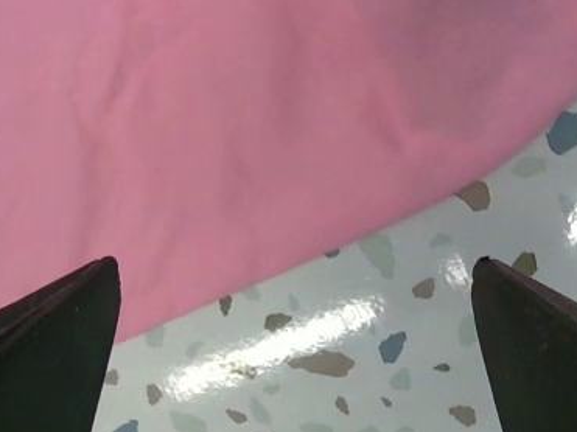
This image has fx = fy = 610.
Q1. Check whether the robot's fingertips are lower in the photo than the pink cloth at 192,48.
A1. Yes.

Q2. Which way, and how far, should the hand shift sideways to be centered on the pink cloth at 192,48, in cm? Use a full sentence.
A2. I need to move sideways to line up with the pink cloth at 192,48, and the move is 4.5 cm left.

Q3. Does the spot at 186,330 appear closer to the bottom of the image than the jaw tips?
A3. Yes.

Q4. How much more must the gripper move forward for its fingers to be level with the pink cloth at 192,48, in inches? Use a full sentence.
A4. Counting only the direction the gripper points, the pink cloth at 192,48 is ahead of the jaw tips by 5.2 in.

